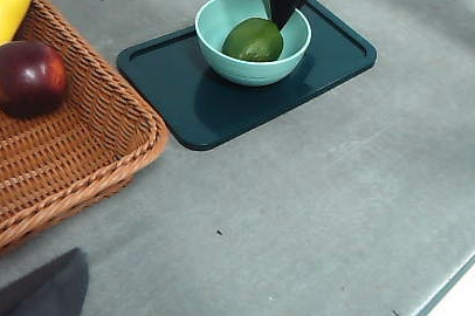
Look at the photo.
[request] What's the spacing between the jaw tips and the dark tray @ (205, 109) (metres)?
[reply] 0.424 meters
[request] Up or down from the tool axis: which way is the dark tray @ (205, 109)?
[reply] down
